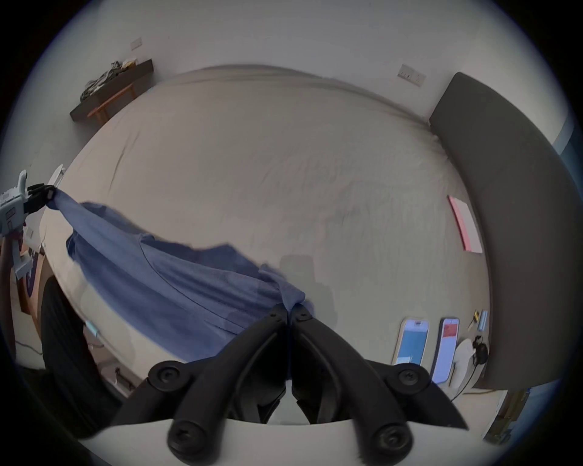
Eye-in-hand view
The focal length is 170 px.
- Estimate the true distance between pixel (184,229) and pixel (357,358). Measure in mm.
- Around 333 millimeters.
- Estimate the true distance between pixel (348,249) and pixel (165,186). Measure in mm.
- Around 425 millimeters.
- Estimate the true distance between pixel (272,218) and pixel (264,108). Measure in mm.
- Around 461 millimeters.
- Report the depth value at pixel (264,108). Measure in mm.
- About 504 millimeters.
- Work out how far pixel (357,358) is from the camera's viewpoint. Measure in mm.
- Somewhere near 53 millimeters.
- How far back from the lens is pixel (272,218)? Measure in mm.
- The depth is 319 millimeters.
